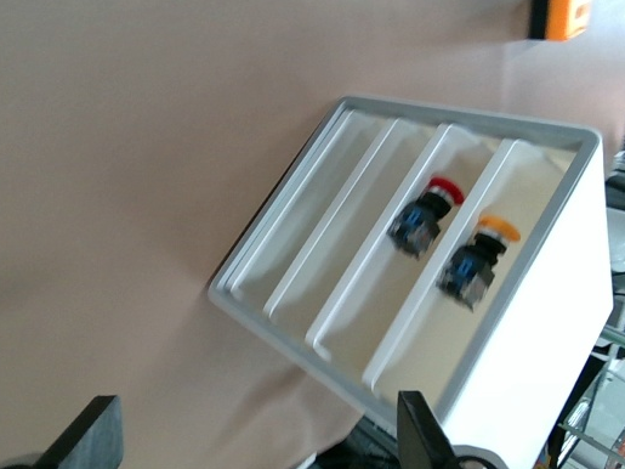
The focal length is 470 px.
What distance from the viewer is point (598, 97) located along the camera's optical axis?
1.164 meters

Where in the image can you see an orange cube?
(563, 10)

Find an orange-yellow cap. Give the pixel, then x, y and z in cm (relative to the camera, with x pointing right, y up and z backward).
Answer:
[476, 259], at (13.8, -2.1, -40.5)

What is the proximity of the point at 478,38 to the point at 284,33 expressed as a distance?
15.04 inches

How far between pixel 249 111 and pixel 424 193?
0.197 meters

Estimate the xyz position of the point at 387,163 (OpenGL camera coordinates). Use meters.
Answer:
(0.079, 0.075, -0.499)

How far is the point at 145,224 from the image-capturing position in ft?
1.473

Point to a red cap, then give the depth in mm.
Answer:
(426, 209), 451 mm

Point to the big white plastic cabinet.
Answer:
(530, 332)

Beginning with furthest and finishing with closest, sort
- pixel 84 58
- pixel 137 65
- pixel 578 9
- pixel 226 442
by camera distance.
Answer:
1. pixel 578 9
2. pixel 226 442
3. pixel 137 65
4. pixel 84 58

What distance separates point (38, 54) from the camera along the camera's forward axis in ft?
1.113

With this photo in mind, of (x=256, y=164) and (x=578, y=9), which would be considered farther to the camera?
(x=578, y=9)

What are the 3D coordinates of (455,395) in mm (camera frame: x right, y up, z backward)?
(106, -119, -355)

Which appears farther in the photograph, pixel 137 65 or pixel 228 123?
pixel 228 123

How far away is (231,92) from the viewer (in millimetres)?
463

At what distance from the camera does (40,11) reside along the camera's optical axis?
331 millimetres

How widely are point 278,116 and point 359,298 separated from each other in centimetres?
21.7

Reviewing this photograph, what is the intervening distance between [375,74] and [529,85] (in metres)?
0.449

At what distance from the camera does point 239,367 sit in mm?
614

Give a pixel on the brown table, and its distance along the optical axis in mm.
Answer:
(81, 171), 391 mm

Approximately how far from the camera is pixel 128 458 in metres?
0.536

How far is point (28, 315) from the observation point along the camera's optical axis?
1.318ft
